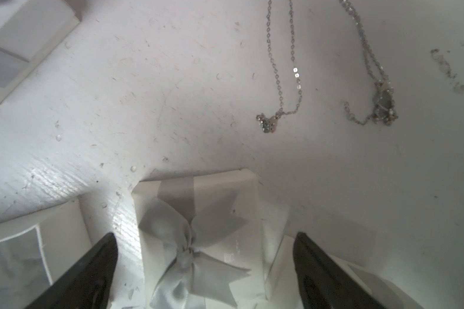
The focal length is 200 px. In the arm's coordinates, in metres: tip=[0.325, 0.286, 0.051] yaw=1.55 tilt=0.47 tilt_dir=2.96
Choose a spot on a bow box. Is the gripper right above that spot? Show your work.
Bow box: at (198, 216)
Spot straight below the gripper: (204, 224)
Gap right in the image: about -0.003 m
Gap up in the image: about 0.005 m
Image right, in the arm's axes = (cos(yaw), sin(yaw)) = (cos(1.55), sin(1.55)) = (0.021, 1.000)
Image up, in the arm's axes = (-sin(yaw), cos(yaw)) = (-1.000, 0.021)
Move = gap right * image right + gap up * image up = -0.003 * (0.021, 1.000) + 0.005 * (-1.000, 0.021) = (-0.005, -0.003) m
Goal = tip + move = (0.325, 0.286) + (-0.005, -0.003) = (0.320, 0.283) m
Length of the move = sqrt((-0.005)^2 + (-0.003)^2) = 0.006 m
Lined up (within 0.02 m)? 0.006 < 0.02, so yes
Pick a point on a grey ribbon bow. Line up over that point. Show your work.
Grey ribbon bow: at (196, 277)
Spot straight below the gripper: (204, 224)
Gap right in the image: about -0.004 m
Gap up in the image: about -0.028 m
Image right, in the arm's axes = (cos(yaw), sin(yaw)) = (cos(1.55), sin(1.55)) = (0.021, 1.000)
Image up, in the arm's axes = (-sin(yaw), cos(yaw)) = (-1.000, 0.021)
Move = gap right * image right + gap up * image up = -0.004 * (0.021, 1.000) + (-0.028) * (-1.000, 0.021) = (0.028, -0.005) m
Goal = tip + move = (0.325, 0.286) + (0.028, -0.005) = (0.353, 0.281) m
Length of the move = sqrt(0.028^2 + (-0.005)^2) = 0.028 m
Already lined up (within 0.02 m)? 0.028 >= 0.02, so no
